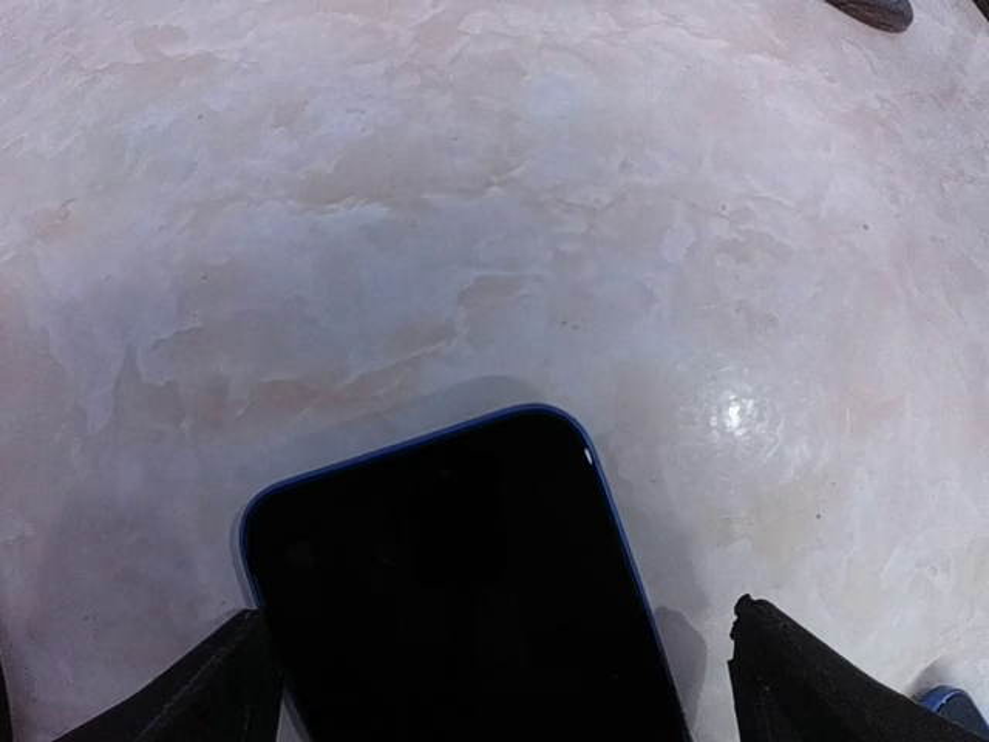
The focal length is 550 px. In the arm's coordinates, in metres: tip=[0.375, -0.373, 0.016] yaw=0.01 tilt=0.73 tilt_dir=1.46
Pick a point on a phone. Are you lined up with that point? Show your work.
Phone: pixel (444, 580)
Spot straight below the gripper: (501, 639)
Offset right in the picture ~ -0.011 m
Offset up in the picture ~ 0.012 m
Picture right, in the arm's axes = (cos(yaw), sin(yaw)) = (cos(0.01), sin(0.01)) = (1.000, 0.010)
Picture up, in the arm's axes = (-sin(yaw), cos(yaw)) = (-0.010, 1.000)
Move = offset right * picture right + offset up * picture up = -0.011 * (1.000, 0.010) + 0.012 * (-0.010, 1.000) = (-0.011, 0.012) m
New position = tip + move = (0.375, -0.373) + (-0.011, 0.012) = (0.364, -0.361) m
Length of the move = sqrt((-0.011)**2 + 0.012**2) = 0.016 m
Lined up (within 0.02 m)? 0.016 < 0.02, so yes
